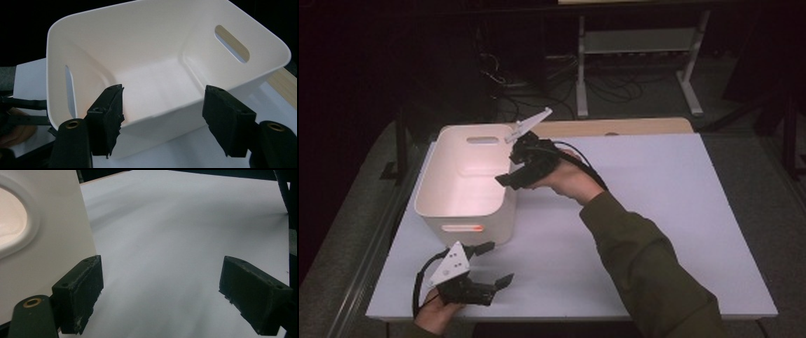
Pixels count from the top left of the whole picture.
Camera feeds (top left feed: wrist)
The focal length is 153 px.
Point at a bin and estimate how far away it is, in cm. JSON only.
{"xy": [158, 45], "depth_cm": 31.2}
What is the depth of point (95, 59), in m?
0.28
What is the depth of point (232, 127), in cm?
7.1
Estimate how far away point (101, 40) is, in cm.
25.8
